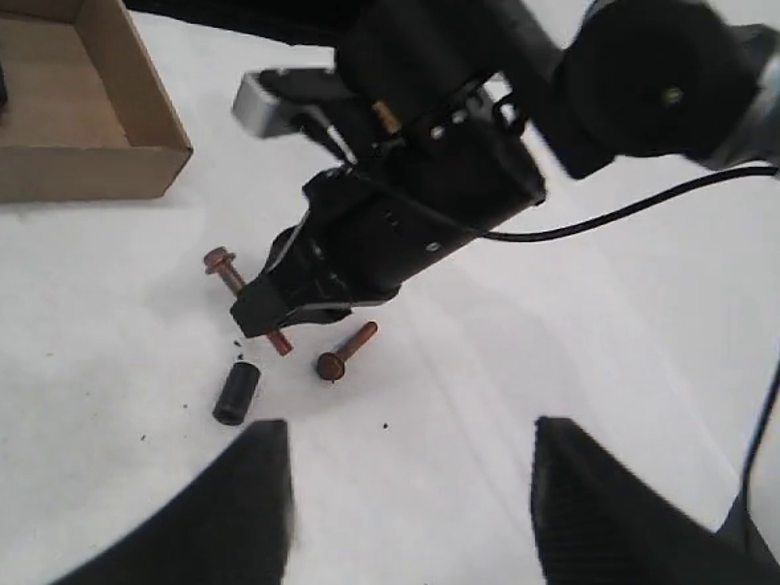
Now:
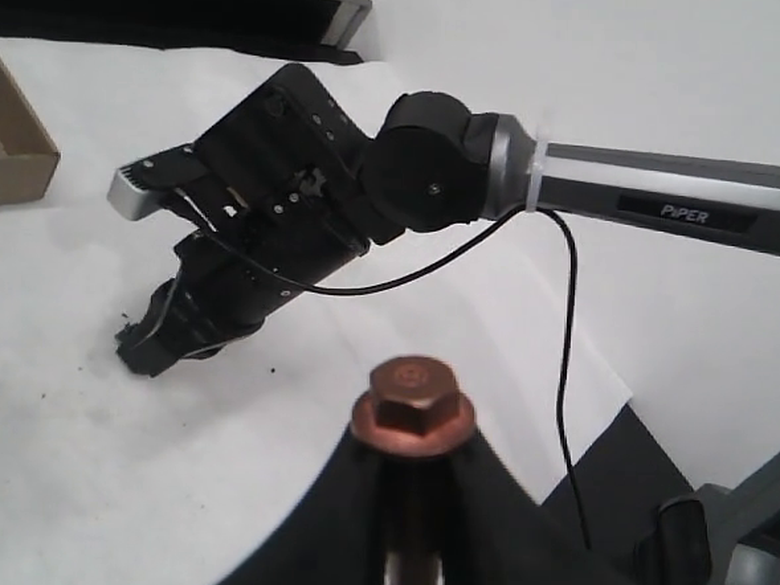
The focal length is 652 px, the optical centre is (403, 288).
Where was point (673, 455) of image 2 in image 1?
out of view
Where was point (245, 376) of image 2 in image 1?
[357, 426]
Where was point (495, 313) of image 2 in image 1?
[606, 373]
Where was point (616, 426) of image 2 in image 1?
[726, 519]
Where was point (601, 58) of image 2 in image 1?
hidden
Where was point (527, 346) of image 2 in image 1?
[638, 415]
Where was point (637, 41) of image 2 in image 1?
out of view
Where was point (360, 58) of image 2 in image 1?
hidden
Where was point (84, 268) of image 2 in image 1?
[199, 281]
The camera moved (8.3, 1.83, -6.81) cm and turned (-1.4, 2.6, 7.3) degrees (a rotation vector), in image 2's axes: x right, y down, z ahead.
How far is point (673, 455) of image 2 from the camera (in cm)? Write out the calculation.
Same point in image 1: out of view, so can't triangulate
Depth ≈ 83.5 cm
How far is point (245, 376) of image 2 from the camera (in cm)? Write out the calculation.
Same point in image 1: (357, 426)
Lens distortion: small
Without the rotation = (357, 426) rotated by (1.4, -2.6, -7.3) degrees = (344, 417)
Disparity in x = 344 - 245 = 99 px
Pixels from centre = 344 - 403 = -59 px
Depth = (focal length × move right - pixels from centre × move ahead) / disparity = (652 × 8.3 - (-59) × (-6.81)) / 99 = (5411.6 - 401.79) / 99 = 5009.81 / 99 = 50.6 cm
